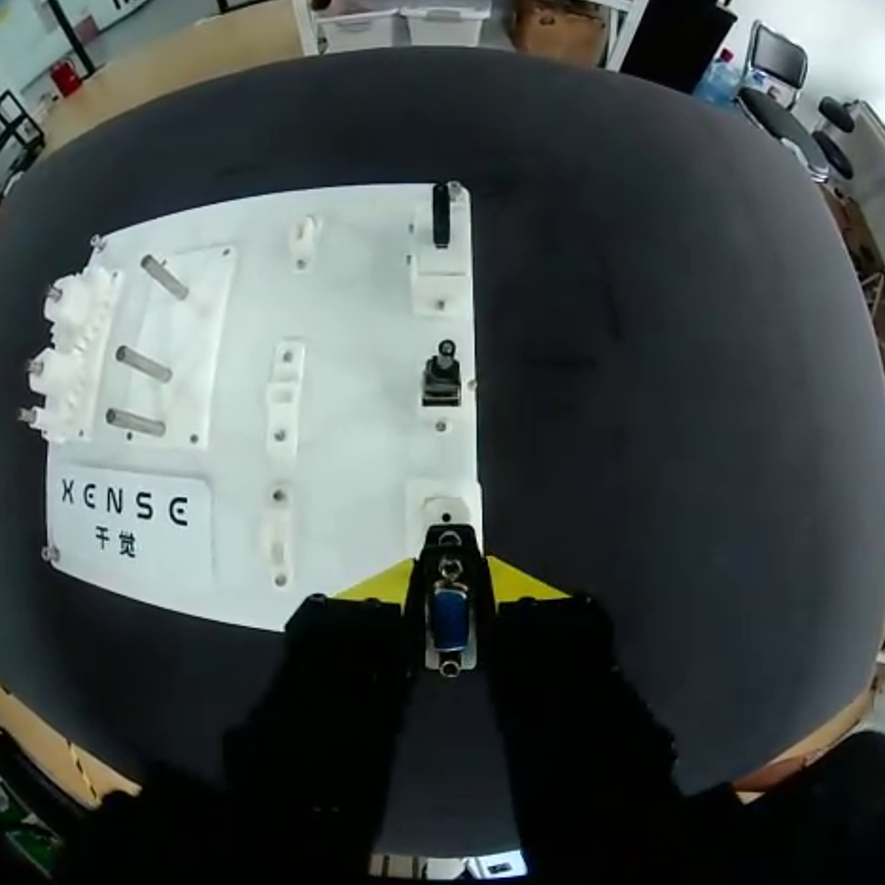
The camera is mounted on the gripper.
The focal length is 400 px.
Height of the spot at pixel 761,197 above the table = 0.0 centimetres
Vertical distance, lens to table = 19.7 centimetres
